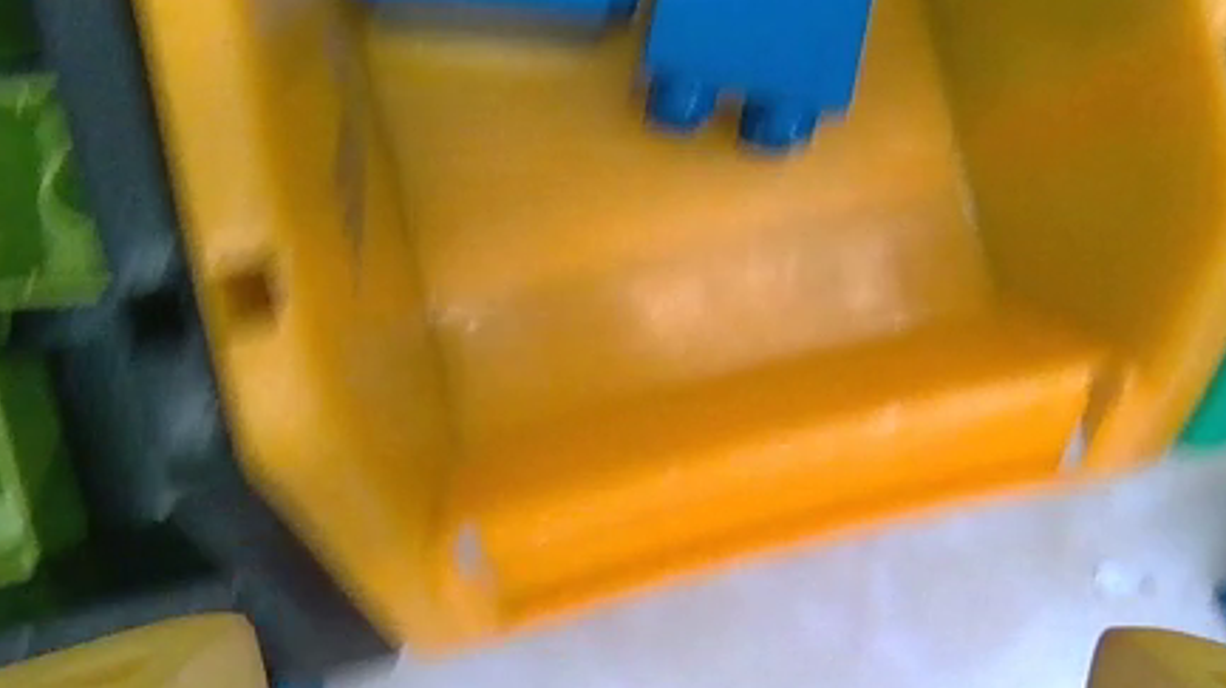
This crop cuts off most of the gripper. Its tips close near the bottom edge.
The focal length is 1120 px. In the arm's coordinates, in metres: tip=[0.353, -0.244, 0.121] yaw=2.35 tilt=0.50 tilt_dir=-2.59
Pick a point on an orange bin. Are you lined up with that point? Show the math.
Orange bin: pixel (632, 437)
Going straight down, the gripper lands at: (622, 533)
Offset right in the picture ≈ 0.003 m
Offset up in the picture ≈ 0.011 m
Picture right, in the arm's axes = (cos(yaw), sin(yaw)) = (cos(2.35), sin(2.35)) = (-0.703, 0.711)
Picture up, in the arm's axes = (-sin(yaw), cos(yaw)) = (-0.711, -0.703)
Move = offset right · picture right + offset up · picture up = 0.003 · (-0.703, 0.711) + 0.011 · (-0.711, -0.703) = (-0.010, -0.006) m
Target = tip + move = (0.353, -0.244) + (-0.010, -0.006) = (0.343, -0.250) m
Length of the move = √((-0.010)² + (-0.006)²) = 0.012 m
Lined up (within 0.02 m)? 0.012 < 0.02, so yes
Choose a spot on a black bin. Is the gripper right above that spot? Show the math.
Black bin: pixel (89, 151)
Going straight down, the gripper lands at: (622, 533)
Offset right in the picture ≈ -0.058 m
Offset up in the picture ≈ 0.048 m
Picture right, in the arm's axes = (cos(yaw), sin(yaw)) = (cos(2.35), sin(2.35)) = (-0.703, 0.711)
Picture up, in the arm's axes = (-sin(yaw), cos(yaw)) = (-0.711, -0.703)
Move = offset right · picture right + offset up · picture up = -0.058 · (-0.703, 0.711) + 0.048 · (-0.711, -0.703) = (0.007, -0.075) m
Target = tip + move = (0.353, -0.244) + (0.007, -0.075) = (0.360, -0.319) m
Length of the move = √(0.007² + (-0.075)²) = 0.075 m
Lined up (within 0.02 m)? 0.075 ≥ 0.02, so no
